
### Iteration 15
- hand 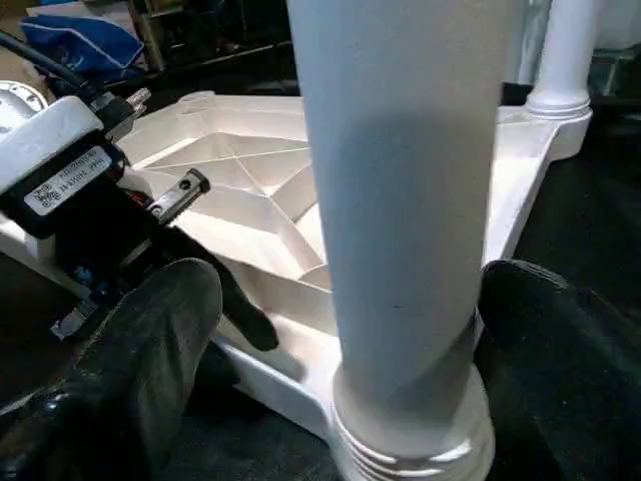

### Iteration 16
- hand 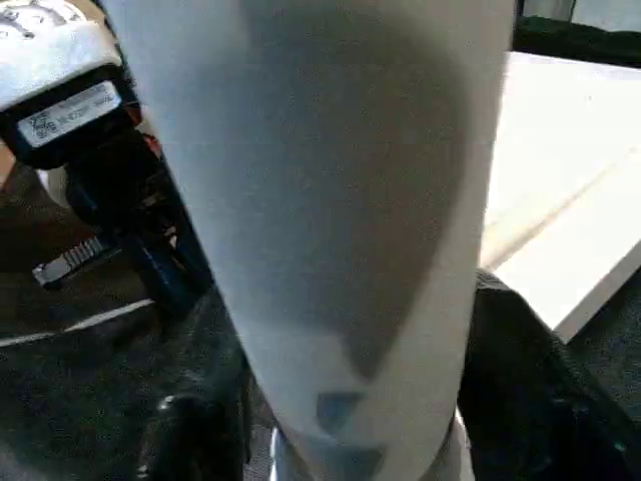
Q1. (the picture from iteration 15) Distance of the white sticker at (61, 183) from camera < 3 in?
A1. no

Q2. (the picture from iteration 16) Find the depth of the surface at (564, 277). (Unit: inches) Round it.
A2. approx. 8 in

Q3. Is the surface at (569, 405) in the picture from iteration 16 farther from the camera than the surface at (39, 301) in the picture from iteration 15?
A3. no

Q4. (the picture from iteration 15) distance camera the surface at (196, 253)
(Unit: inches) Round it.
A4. approx. 9 in

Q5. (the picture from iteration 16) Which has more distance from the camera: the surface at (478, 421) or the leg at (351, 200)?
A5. the surface at (478, 421)

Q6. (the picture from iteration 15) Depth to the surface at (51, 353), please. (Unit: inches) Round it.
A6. approx. 10 in

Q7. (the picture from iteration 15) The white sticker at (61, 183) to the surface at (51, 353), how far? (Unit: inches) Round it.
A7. approx. 6 in

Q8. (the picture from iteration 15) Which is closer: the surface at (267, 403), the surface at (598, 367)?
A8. the surface at (598, 367)

